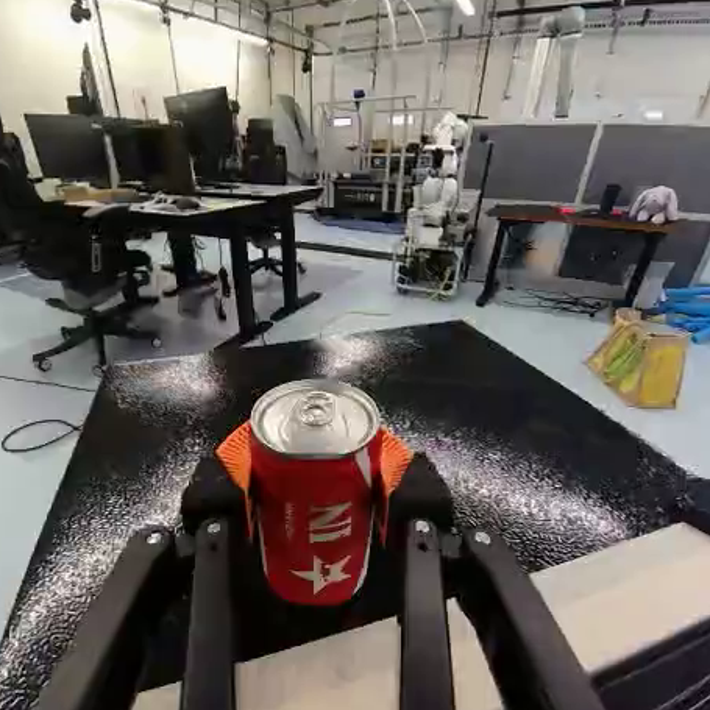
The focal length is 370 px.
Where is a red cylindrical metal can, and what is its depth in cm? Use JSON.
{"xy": [317, 428], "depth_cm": 15.8}
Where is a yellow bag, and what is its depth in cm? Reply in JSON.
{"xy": [639, 361], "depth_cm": 169.0}
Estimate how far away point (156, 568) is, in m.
0.11
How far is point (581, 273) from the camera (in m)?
2.83
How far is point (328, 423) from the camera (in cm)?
16.1
